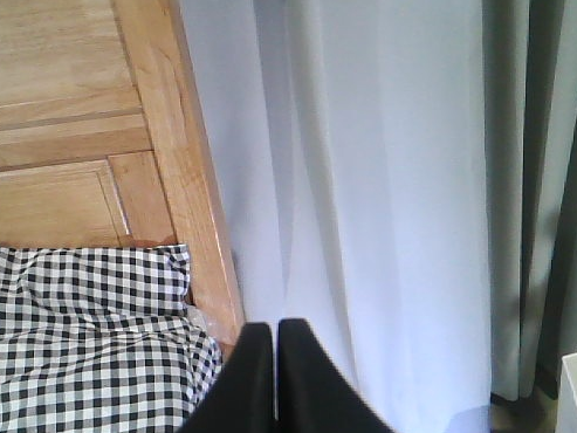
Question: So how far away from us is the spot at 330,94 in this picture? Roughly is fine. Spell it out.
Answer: Seventy-nine centimetres.

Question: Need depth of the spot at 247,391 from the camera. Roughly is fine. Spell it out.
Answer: Nine centimetres.

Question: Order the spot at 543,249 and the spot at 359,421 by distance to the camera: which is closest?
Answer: The spot at 359,421.

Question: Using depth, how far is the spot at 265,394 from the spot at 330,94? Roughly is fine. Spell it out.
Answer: Seventy-three centimetres.

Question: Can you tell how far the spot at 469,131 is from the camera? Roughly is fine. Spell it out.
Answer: Eighty-five centimetres.

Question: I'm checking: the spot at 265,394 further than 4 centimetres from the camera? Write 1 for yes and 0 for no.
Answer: 1

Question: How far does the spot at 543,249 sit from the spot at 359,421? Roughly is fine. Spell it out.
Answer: One hundred seven centimetres.

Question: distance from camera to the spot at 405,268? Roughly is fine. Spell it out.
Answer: Ninety-four centimetres.

